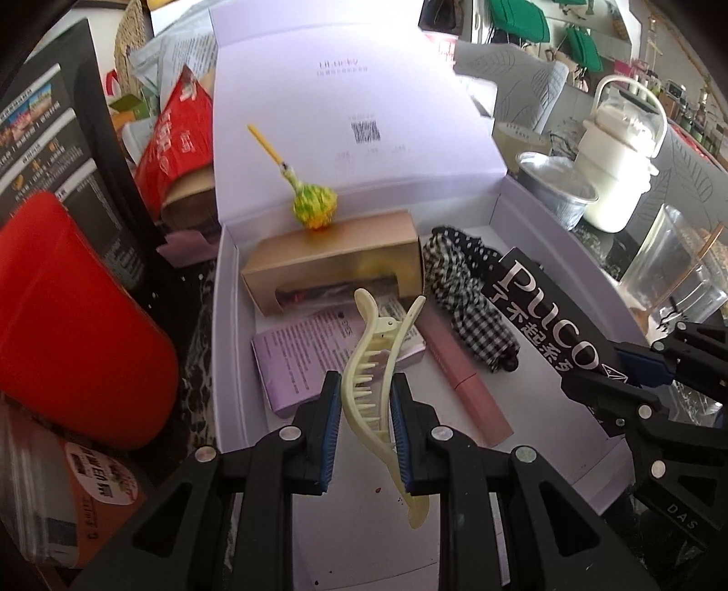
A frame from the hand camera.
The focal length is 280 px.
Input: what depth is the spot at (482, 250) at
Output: The estimated depth of the spot at (482, 250) from the camera is 0.180 m.
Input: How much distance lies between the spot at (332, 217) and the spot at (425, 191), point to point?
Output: The spot at (425, 191) lies at a distance from the spot at (332, 217) of about 0.075 m.
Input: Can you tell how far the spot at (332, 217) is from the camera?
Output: The estimated depth of the spot at (332, 217) from the camera is 0.161 m.
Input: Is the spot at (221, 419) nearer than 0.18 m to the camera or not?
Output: Yep.
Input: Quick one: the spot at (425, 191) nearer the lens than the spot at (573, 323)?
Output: Nope.
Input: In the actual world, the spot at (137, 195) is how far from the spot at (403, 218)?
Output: The Euclidean distance from the spot at (137, 195) to the spot at (403, 218) measures 0.207 m.
